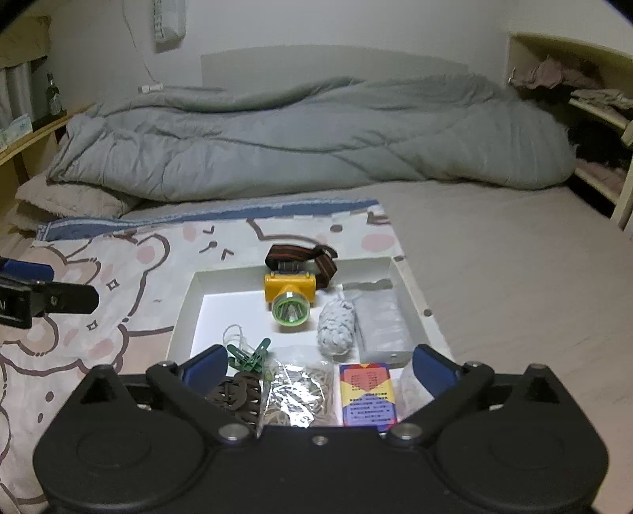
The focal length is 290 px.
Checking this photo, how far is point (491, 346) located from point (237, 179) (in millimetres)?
691

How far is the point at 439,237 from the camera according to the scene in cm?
61.2

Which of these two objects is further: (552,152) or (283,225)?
(552,152)

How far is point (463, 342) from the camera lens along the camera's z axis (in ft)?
1.336

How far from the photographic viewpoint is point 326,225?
24.05 inches

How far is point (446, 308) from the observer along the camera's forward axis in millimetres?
460

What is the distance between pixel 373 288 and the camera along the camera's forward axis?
455mm

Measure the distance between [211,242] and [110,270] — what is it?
0.244 metres

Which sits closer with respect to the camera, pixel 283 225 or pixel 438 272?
pixel 438 272

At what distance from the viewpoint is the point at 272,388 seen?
319 mm

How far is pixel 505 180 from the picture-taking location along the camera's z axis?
0.788m

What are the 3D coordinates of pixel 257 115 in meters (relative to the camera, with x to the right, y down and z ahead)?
(-0.205, -0.502, 0.819)

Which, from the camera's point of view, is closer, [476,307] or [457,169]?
[476,307]

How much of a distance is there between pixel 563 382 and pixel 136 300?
0.740 m

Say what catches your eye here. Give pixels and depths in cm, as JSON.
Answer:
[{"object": "shallow white tray", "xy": [230, 279], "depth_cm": 46.3}, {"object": "bear-print blanket", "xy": [99, 316], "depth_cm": 42.7}, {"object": "grey packet", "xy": [380, 324], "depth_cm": 39.6}, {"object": "beige sheet", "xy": [514, 277], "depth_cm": 50.8}, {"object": "yellow headlamp", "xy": [291, 291], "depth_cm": 39.0}, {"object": "colourful box", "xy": [368, 394], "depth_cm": 32.0}]

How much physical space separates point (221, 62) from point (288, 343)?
1.185 m

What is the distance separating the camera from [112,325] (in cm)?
41.1

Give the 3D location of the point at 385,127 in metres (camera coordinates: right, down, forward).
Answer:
(0.182, -0.420, 0.754)
